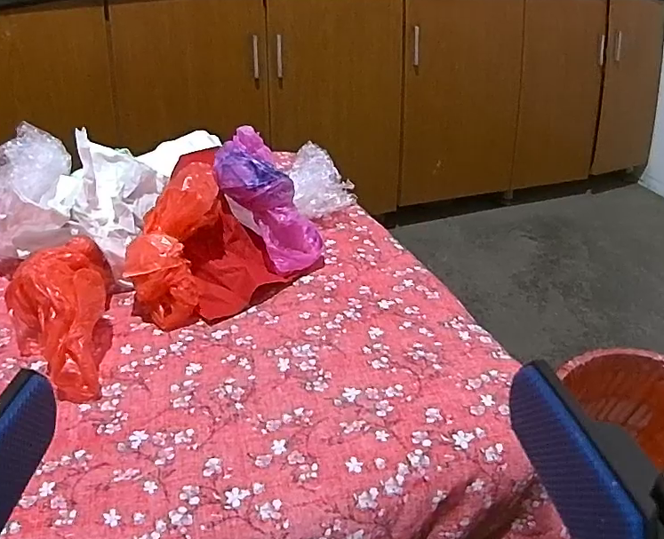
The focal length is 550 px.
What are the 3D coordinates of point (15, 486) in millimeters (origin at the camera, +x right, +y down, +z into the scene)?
(-62, 45, 91)

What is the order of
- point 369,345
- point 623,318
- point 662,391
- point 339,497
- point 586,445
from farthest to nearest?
point 623,318
point 662,391
point 369,345
point 339,497
point 586,445

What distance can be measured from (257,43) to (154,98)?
0.29 metres

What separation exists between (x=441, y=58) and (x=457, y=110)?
6.69 inches

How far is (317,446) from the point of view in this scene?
0.997 feet

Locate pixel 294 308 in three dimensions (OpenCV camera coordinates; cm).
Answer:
(-2.9, 3.1, 42.7)

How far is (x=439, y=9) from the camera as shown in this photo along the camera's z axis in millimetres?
1373

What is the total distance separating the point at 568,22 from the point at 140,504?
1.79 m

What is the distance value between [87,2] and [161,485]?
1175 millimetres

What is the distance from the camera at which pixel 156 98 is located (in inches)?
48.52

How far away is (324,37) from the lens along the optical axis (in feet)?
4.29

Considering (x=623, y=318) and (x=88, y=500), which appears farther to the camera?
(x=623, y=318)

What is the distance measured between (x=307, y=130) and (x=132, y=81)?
475 millimetres

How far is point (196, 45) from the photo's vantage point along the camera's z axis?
47.48 inches

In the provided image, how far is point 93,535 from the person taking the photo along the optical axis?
0.785 feet

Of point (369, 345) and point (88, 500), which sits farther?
point (369, 345)

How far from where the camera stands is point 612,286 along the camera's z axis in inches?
54.37

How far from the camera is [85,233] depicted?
410mm

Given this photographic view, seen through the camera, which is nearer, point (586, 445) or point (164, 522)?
point (586, 445)

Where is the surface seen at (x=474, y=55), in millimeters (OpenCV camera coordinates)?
(425, -612, 1474)

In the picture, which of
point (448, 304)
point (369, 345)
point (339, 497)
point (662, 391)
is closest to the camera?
point (339, 497)

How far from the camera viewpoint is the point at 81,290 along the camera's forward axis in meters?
0.35

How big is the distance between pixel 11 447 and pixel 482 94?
64.65 inches
